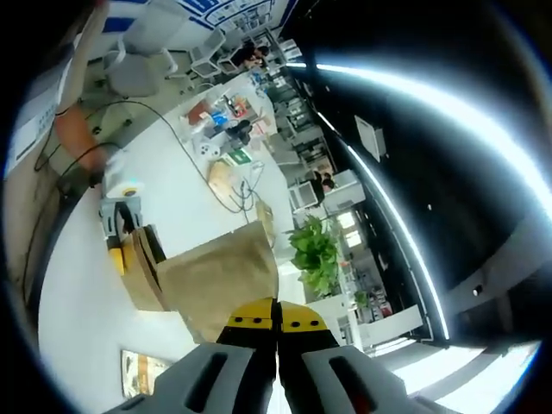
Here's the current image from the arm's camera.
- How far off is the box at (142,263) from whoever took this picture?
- about 0.19 m
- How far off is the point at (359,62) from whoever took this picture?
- about 2.25 m
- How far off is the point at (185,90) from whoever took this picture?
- about 1.93 m
